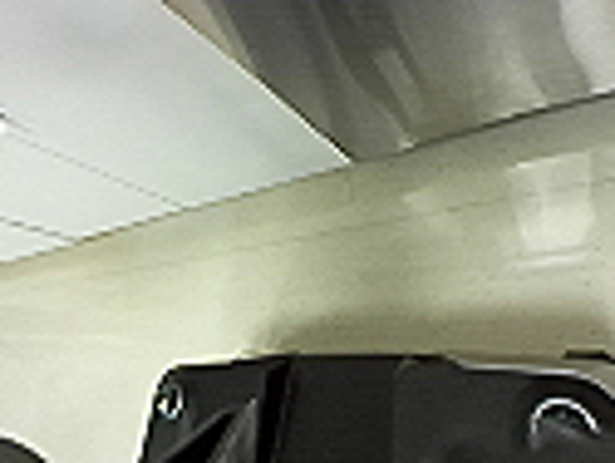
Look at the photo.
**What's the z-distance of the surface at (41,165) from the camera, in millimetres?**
910 millimetres.

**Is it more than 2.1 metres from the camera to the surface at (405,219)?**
No.

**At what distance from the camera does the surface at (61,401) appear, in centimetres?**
134.3 centimetres.

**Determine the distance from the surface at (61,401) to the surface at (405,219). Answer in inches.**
45.4 inches.

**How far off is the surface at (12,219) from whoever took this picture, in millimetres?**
1203 millimetres.

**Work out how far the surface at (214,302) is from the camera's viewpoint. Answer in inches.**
43.3 inches.

